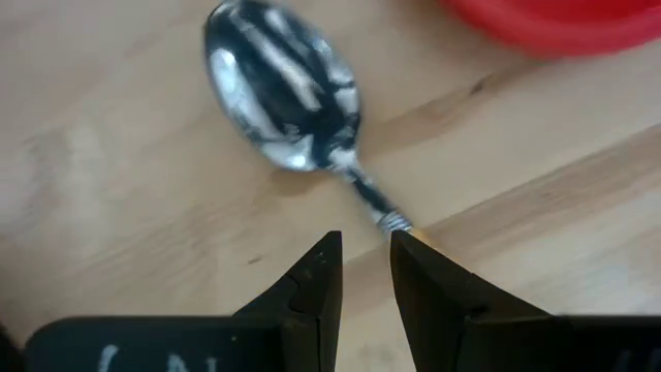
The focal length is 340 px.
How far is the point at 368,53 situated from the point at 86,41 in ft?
0.33

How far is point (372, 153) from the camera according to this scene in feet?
0.45

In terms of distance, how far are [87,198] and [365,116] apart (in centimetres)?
11.7

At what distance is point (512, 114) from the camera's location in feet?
0.44

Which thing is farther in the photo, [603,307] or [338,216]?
[603,307]

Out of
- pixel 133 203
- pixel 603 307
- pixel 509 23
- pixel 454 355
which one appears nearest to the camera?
pixel 454 355

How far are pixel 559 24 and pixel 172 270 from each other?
0.18 metres

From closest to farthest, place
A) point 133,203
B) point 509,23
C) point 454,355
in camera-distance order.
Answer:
1. point 454,355
2. point 509,23
3. point 133,203

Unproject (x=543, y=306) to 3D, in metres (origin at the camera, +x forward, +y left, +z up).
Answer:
(0.167, -0.106, -0.059)

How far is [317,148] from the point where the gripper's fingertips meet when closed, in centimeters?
4.5

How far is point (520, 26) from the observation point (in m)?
0.11

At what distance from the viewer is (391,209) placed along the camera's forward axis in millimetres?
142

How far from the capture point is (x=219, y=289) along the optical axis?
152 millimetres

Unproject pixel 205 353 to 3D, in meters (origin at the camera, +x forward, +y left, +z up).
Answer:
(0.036, 0.014, -0.018)

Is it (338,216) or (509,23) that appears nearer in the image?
(509,23)

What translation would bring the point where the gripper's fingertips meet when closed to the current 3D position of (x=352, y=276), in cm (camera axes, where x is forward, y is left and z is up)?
(4.5, 0.1, -2.1)

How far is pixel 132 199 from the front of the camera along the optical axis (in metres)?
0.14

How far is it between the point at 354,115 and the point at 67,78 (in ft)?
0.35

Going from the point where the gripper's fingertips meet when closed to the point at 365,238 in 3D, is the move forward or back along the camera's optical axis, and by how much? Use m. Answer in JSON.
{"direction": "forward", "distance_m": 0.039}

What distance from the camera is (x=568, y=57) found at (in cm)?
12.9

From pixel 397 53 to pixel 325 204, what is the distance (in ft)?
0.21

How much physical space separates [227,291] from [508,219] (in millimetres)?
132

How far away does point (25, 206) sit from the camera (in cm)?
13.4

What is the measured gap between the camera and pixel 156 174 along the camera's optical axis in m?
0.13

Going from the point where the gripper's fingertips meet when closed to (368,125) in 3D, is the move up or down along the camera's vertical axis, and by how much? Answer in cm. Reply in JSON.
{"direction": "up", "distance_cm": 4.4}

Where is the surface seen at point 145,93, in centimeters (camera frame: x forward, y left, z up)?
(12.4, 7.0, 3.6)
